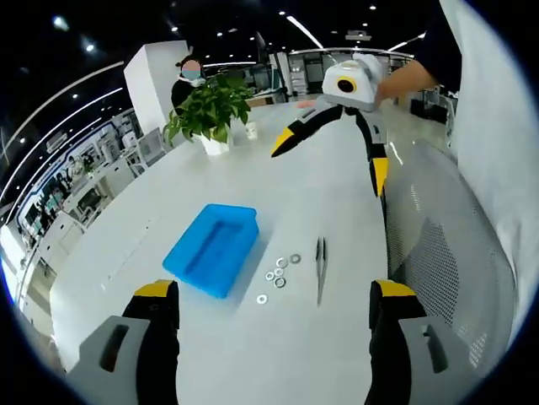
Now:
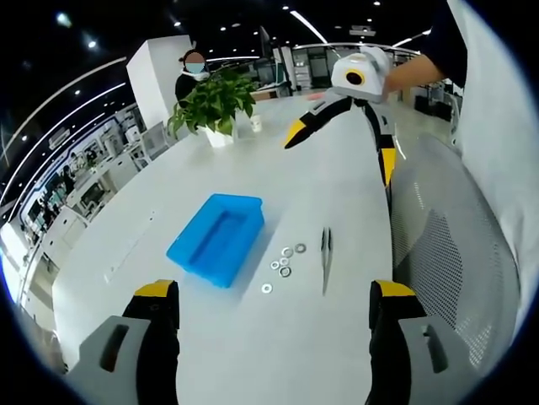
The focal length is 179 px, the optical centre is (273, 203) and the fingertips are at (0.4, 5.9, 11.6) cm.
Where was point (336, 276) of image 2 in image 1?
[331, 286]
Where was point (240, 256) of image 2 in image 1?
[235, 266]
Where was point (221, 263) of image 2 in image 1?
[217, 273]
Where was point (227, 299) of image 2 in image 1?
[224, 308]
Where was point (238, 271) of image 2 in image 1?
[234, 280]
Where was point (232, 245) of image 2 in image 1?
[227, 256]
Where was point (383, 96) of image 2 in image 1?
[375, 104]
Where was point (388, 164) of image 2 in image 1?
[380, 174]
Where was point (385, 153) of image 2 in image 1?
[376, 162]
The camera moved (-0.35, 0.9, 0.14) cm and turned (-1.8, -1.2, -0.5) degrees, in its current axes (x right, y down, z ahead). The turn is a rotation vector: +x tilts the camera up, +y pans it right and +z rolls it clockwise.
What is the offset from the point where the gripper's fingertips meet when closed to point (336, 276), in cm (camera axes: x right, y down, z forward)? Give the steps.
Same point in image 1: (331, 286)
Lens distortion: too large to triangulate
Estimated depth ≈ 23.7 cm
Right of the camera ≈ 9.4 cm
Down from the camera ≈ 10.9 cm
Offset = (right, down, depth) − fingertips = (9.4, 10.9, 23.7) − (0.4, 5.9, 11.6) = (9.0, 5.0, 12.1) cm
Would closing now pinch that exact spot? no
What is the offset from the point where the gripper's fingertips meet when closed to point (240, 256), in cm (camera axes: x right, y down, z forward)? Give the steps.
Same point in image 1: (235, 266)
Lens distortion: small
With the camera's turn undone = (235, 266) rotated by (1.8, 1.2, 0.5) degrees = (239, 259)
Shift in y = 259 − 256 = 3 px, too small to triangulate
Estimated depth ≈ 27.8 cm
Right of the camera ≈ -5.3 cm
Down from the camera ≈ 8.5 cm
Offset = (right, down, depth) − fingertips = (-5.3, 8.5, 27.8) − (0.4, 5.9, 11.6) = (-5.7, 2.6, 16.2) cm
Would closing now pinch that exact spot? no
